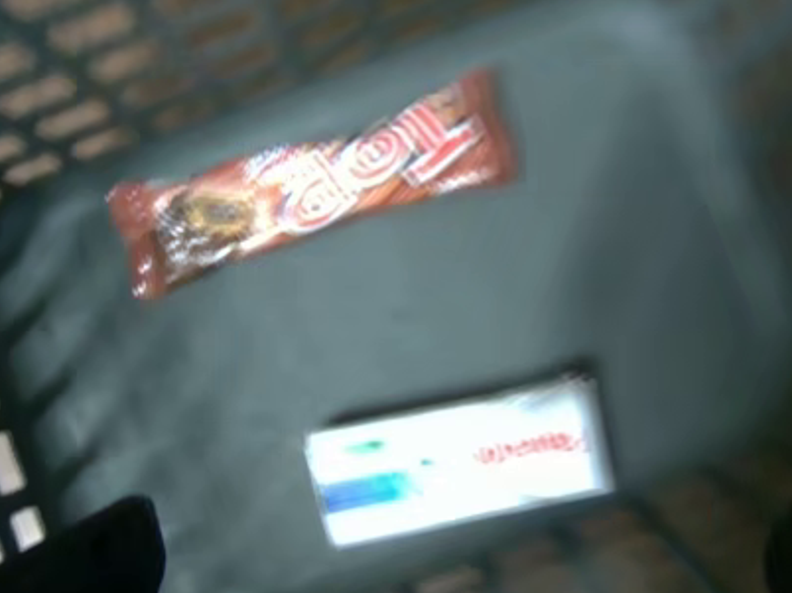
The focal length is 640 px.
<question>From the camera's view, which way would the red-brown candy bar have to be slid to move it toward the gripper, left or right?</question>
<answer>right</answer>
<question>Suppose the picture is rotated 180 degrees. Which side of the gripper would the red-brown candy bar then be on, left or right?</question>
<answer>right</answer>
